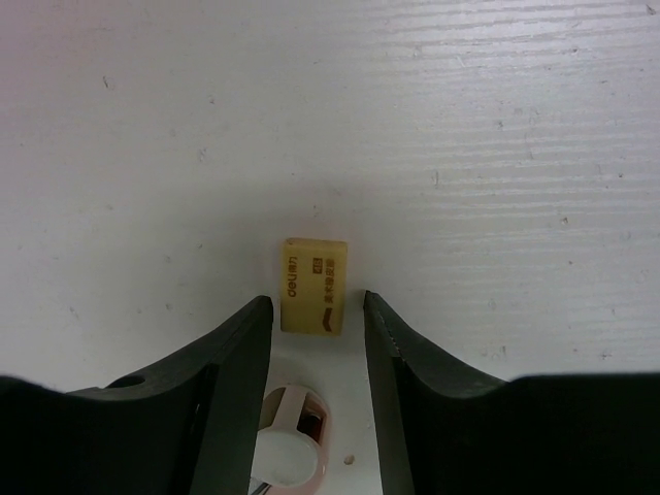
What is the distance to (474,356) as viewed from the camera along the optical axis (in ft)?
0.496

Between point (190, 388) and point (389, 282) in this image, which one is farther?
point (389, 282)

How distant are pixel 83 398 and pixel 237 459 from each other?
0.199ft

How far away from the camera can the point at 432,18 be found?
0.123 meters

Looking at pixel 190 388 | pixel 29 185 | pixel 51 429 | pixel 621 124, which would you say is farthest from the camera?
pixel 29 185

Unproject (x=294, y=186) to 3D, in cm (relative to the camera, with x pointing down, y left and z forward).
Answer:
(-2.2, 1.3, 14.3)

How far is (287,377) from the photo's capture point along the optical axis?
16.4cm

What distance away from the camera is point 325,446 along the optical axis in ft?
0.497

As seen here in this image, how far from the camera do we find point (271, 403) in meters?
0.157

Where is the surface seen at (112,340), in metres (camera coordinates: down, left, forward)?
(0.038, 0.092, 0.170)

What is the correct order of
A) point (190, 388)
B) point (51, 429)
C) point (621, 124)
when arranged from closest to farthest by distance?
point (51, 429) < point (190, 388) < point (621, 124)

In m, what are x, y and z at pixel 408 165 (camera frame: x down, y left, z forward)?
(-0.028, -0.026, 0.136)

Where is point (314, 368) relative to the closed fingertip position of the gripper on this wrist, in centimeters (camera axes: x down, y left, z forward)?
(2.8, 0.2, 1.2)

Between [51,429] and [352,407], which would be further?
[352,407]

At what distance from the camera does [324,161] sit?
0.139 meters

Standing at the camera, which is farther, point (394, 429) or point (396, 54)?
point (396, 54)

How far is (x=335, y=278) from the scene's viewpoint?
0.460 ft

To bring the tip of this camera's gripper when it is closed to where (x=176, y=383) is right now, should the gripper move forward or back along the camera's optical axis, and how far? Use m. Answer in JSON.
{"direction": "back", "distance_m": 0.078}

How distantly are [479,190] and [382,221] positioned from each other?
0.034 metres

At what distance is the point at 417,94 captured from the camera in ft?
0.425

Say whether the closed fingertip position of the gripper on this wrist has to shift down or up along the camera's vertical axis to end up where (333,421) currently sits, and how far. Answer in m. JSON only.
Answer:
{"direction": "down", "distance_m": 0.051}

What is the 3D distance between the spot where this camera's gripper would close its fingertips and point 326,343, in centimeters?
1.9

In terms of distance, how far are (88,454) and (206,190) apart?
4.49 inches

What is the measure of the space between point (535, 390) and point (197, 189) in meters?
0.136

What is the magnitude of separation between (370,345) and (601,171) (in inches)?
3.62

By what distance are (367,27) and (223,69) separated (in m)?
0.049

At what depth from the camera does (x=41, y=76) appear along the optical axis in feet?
0.471
